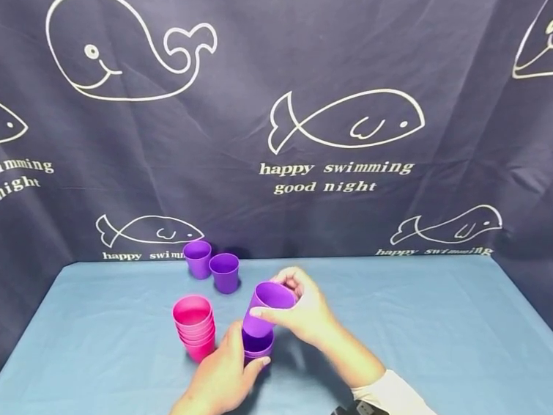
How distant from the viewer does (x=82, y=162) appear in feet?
1.951

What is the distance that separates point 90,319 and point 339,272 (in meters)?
0.542

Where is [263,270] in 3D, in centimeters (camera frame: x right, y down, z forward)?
(-2.9, 15.6, 76.6)

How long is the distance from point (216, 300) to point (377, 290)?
1.123ft

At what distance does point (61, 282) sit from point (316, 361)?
23.08 inches

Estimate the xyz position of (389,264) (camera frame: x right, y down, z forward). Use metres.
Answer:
(0.254, 0.143, 0.811)

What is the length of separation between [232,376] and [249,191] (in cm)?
33.7

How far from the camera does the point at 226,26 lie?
17.19 inches

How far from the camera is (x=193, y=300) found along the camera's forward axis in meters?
0.528

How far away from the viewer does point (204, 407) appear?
42.5 cm

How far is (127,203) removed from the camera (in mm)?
670

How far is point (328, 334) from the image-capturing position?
47.8 cm

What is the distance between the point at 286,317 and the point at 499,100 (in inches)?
18.86

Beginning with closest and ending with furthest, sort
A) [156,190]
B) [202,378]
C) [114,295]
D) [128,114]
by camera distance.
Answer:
1. [202,378]
2. [128,114]
3. [156,190]
4. [114,295]

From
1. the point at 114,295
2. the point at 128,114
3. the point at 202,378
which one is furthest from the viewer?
the point at 114,295

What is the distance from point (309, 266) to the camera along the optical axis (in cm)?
80.8

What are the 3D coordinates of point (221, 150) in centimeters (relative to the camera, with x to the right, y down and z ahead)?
(-9.1, -10.4, 56.4)

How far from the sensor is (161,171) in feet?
1.978

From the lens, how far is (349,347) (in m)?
0.473

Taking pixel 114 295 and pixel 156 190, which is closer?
pixel 156 190

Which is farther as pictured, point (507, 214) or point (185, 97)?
point (507, 214)

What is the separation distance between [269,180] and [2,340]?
58.4 cm

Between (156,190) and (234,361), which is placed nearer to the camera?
(234,361)
